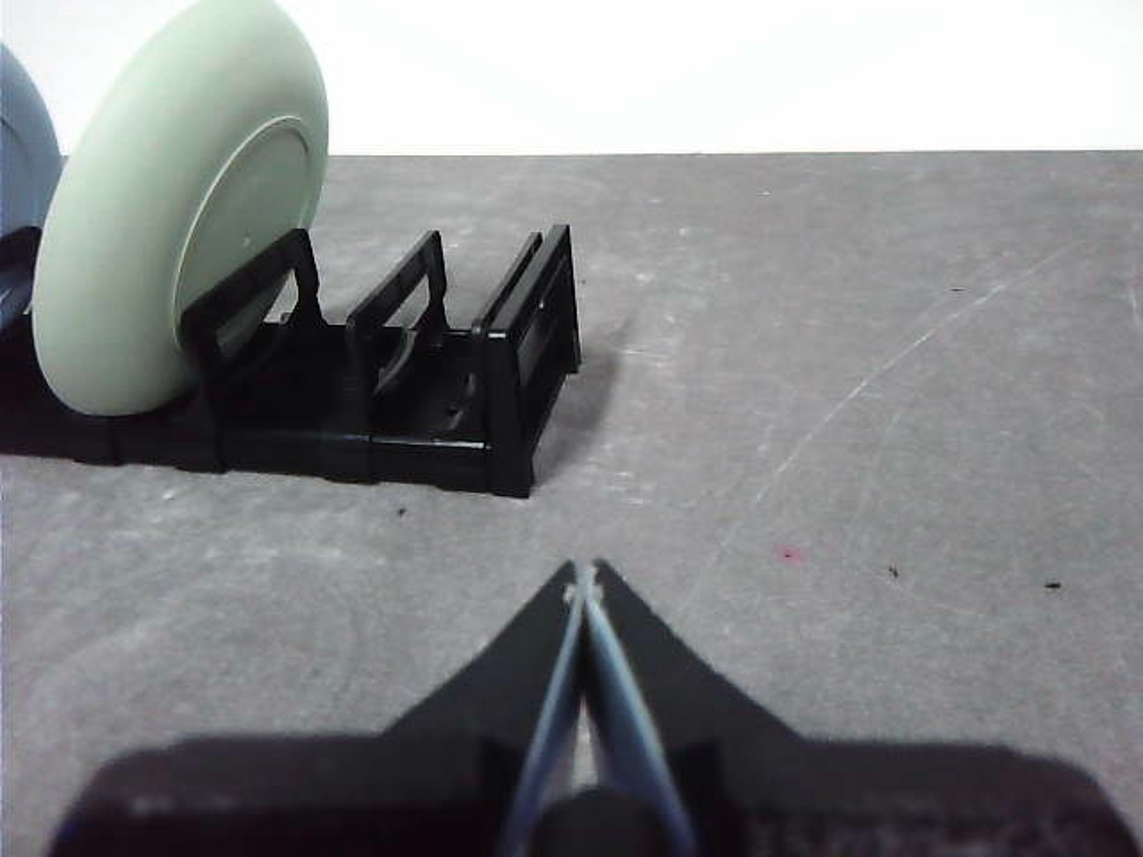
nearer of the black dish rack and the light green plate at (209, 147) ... the light green plate
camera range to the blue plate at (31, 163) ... 43 cm
